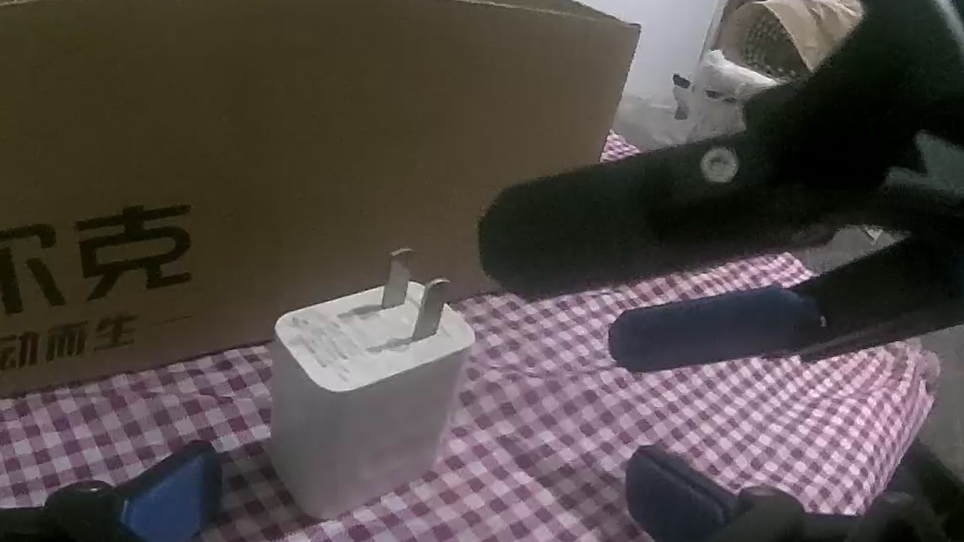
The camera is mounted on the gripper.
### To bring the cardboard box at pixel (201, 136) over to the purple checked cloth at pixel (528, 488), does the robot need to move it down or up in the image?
Down.

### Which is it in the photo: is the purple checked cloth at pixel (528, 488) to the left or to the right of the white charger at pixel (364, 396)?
Right.

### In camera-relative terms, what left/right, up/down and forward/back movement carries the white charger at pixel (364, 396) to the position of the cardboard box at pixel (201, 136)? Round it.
Left 0.05 m, up 0.06 m, forward 0.02 m.

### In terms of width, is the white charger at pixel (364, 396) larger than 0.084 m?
No.

